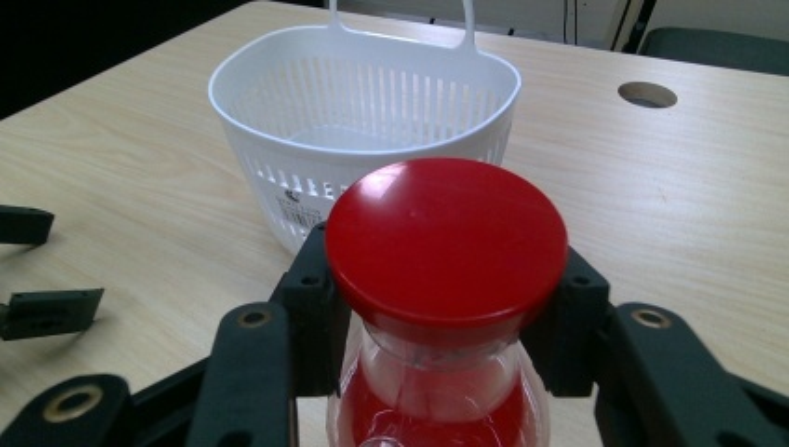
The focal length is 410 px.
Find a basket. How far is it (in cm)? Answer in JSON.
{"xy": [341, 101], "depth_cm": 28.7}
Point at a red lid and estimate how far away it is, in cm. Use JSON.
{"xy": [447, 235], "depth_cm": 7.3}
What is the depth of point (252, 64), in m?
0.242
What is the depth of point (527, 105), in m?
0.369
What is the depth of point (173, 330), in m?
0.223
